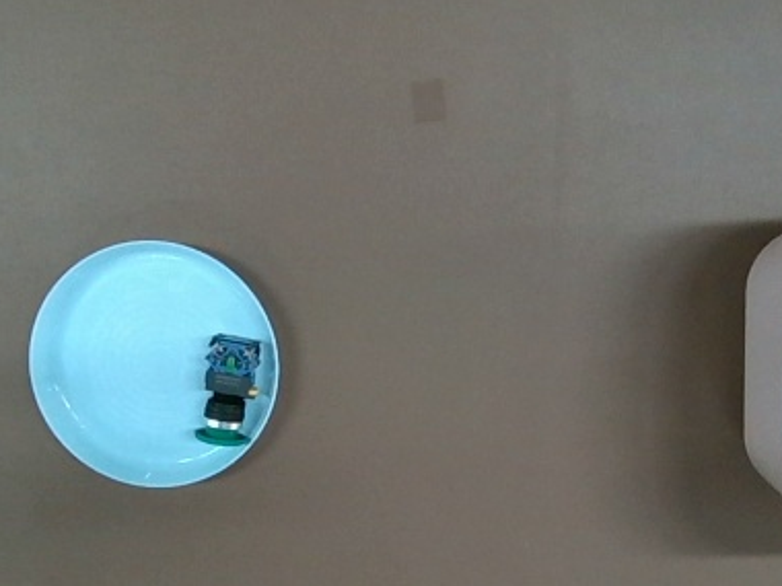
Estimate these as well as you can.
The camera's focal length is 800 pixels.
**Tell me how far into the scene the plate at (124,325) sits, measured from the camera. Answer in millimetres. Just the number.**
595

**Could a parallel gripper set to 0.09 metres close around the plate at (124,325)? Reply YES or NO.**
NO

